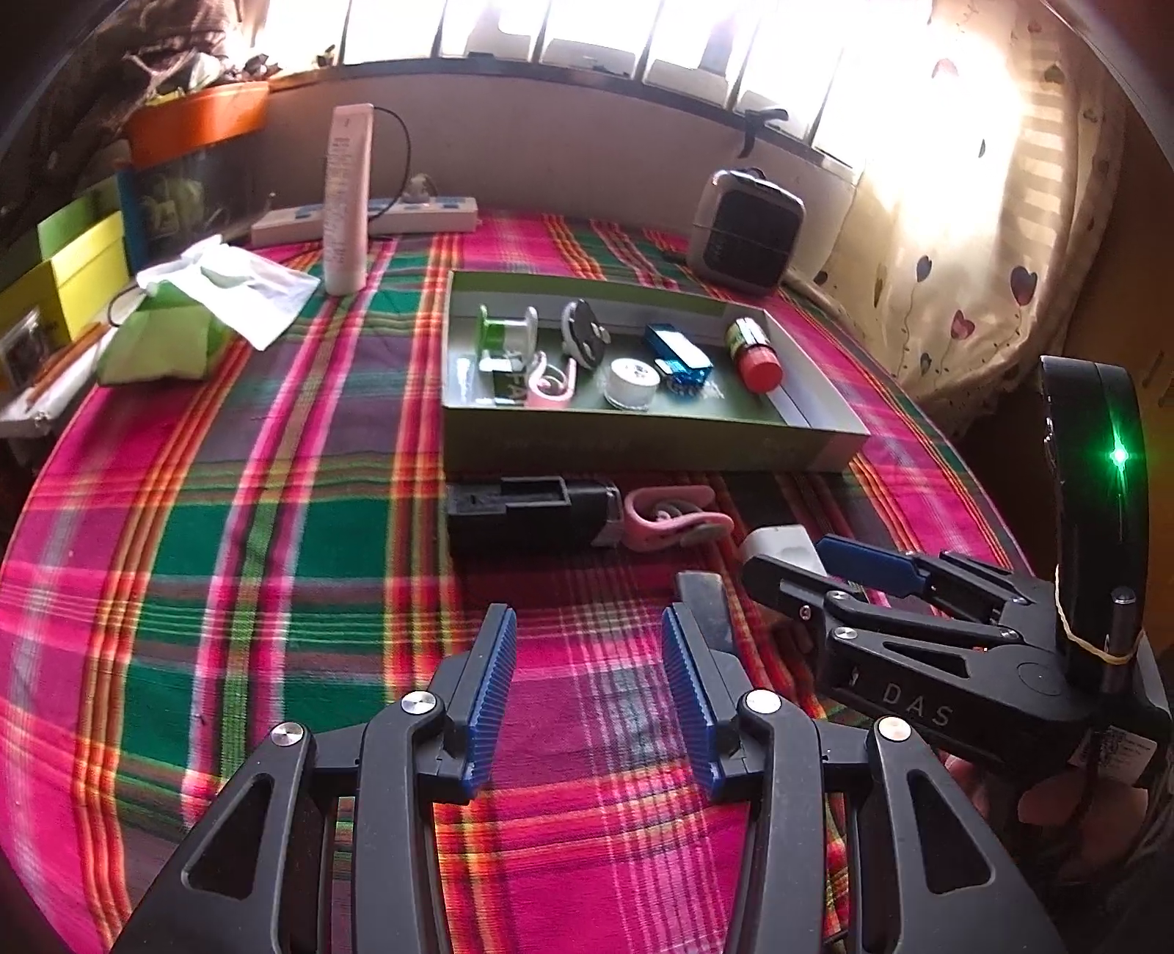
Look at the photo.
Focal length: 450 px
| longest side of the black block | 6.5cm |
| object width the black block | 2.9cm |
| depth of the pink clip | 17.9cm |
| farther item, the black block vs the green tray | the green tray |
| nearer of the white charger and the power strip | the white charger |
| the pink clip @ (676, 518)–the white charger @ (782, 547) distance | 4.8cm |
